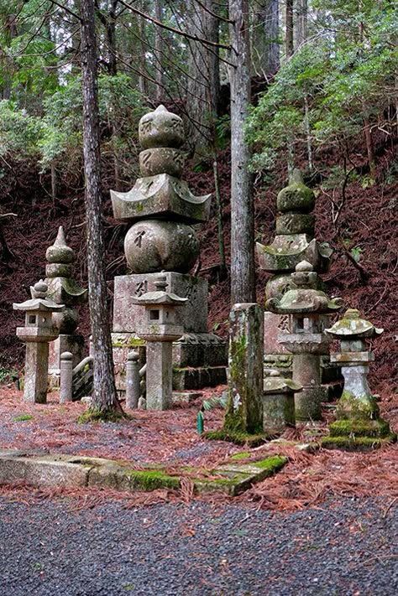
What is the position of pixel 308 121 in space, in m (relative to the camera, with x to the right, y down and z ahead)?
(2.20, -3.53, 11.73)

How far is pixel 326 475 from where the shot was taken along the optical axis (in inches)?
183

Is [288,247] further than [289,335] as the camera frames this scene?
Yes

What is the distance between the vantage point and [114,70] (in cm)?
1591

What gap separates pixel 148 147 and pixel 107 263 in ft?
22.7

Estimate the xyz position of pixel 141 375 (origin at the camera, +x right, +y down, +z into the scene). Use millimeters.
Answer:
(-868, 1178, 8836)

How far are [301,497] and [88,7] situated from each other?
6.54m

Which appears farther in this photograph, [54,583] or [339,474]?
[339,474]

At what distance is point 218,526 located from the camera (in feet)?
12.6

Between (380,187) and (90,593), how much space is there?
14084mm

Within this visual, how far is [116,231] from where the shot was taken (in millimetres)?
17516

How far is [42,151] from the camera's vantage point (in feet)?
50.4

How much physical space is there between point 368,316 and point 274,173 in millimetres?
7640

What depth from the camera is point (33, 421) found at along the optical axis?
7.49 m

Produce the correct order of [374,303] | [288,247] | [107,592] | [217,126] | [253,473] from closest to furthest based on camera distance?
[107,592]
[253,473]
[288,247]
[374,303]
[217,126]

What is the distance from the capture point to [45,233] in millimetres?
19000

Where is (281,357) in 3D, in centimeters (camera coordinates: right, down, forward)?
(134, 96, 948)

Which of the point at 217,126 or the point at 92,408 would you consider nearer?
the point at 92,408

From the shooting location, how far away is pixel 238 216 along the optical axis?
12148 mm

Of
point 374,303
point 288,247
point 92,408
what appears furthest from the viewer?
point 374,303

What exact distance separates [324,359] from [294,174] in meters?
3.40

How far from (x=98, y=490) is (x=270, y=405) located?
239 cm

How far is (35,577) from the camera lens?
11.1ft
